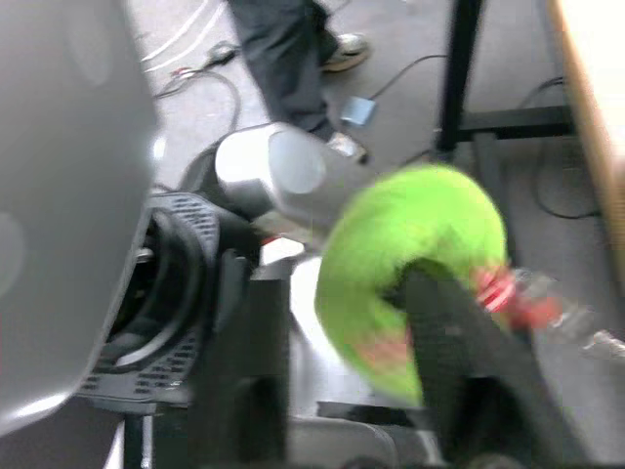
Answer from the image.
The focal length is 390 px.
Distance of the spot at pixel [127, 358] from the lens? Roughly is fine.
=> 18 cm
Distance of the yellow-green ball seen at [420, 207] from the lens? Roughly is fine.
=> 11 cm
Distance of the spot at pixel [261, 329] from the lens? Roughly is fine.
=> 7 cm
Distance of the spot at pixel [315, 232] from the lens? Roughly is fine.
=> 35 cm
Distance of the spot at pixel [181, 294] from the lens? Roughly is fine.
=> 19 cm
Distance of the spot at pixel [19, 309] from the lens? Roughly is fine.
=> 9 cm
